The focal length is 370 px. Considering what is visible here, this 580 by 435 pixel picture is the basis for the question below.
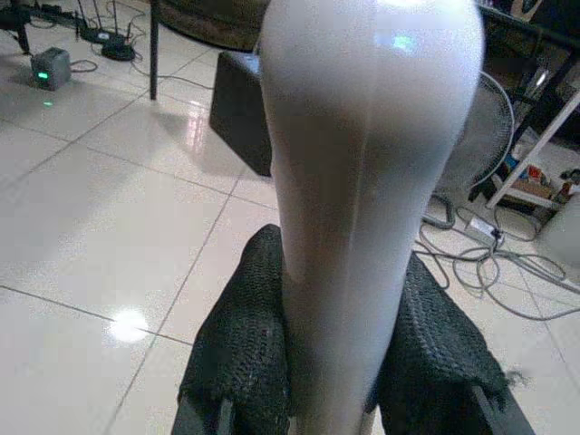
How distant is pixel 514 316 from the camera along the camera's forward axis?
1067 mm

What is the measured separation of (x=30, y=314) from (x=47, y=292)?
0.184ft

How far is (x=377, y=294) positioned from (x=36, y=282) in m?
0.889

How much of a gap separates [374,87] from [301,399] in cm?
5.7

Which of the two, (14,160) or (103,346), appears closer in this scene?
(103,346)

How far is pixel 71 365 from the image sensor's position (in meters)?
0.654

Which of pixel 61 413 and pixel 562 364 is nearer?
pixel 61 413

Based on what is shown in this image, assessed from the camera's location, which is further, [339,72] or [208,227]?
[208,227]

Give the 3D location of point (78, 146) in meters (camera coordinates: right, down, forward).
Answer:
(-0.648, -0.219, 1.109)

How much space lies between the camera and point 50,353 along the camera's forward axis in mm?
658

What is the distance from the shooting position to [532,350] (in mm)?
984

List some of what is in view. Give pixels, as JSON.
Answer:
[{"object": "broom handle", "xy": [362, 180]}]

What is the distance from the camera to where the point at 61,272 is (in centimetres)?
78.6

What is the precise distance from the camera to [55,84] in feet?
4.316

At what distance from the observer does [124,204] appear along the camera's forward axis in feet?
3.205

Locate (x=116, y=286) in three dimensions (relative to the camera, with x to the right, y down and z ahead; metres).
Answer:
(-0.382, 0.147, 0.797)

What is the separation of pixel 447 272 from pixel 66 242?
1044mm

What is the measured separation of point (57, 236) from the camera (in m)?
0.846
